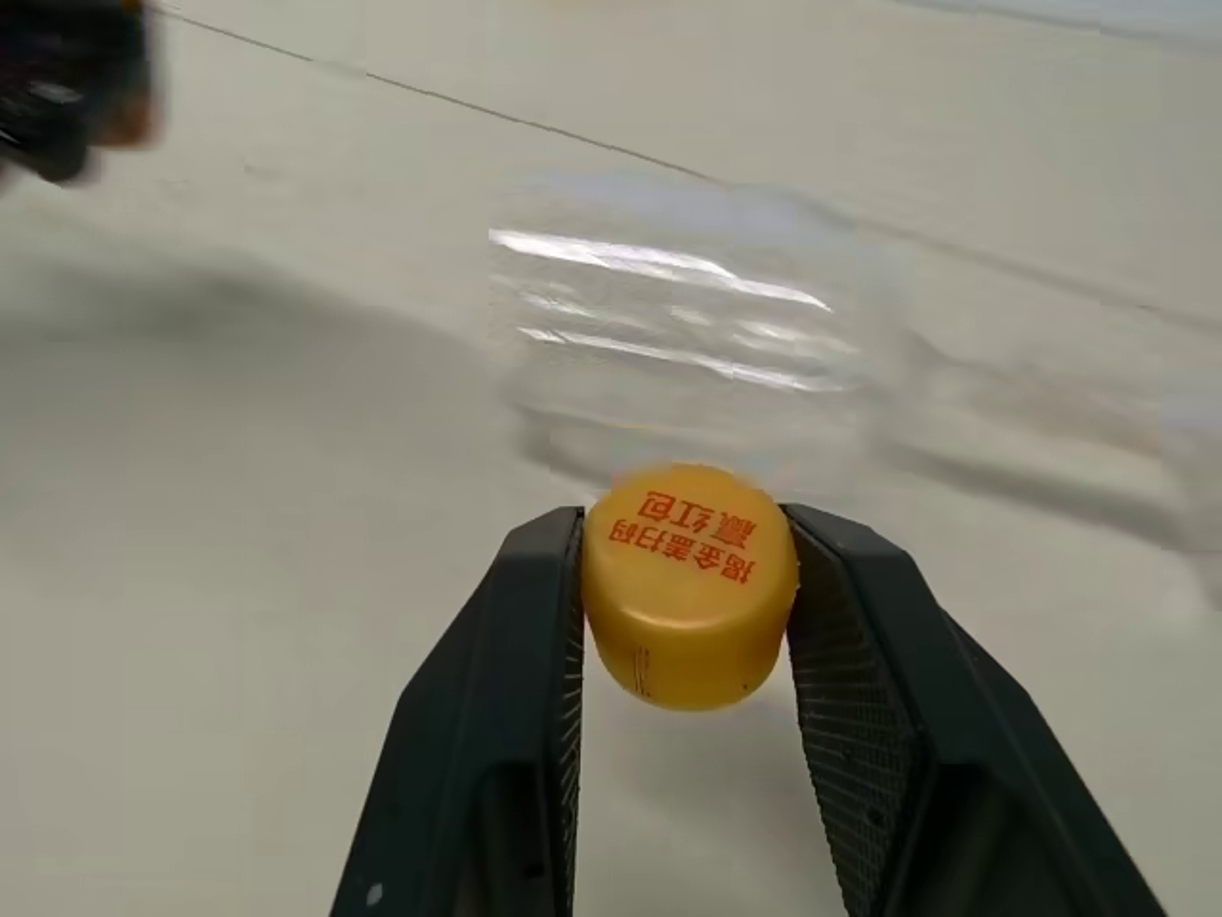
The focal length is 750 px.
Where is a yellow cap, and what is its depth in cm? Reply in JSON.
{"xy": [688, 583], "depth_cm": 8.1}
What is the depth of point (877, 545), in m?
0.081
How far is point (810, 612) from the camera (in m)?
0.086
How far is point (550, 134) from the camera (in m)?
0.317
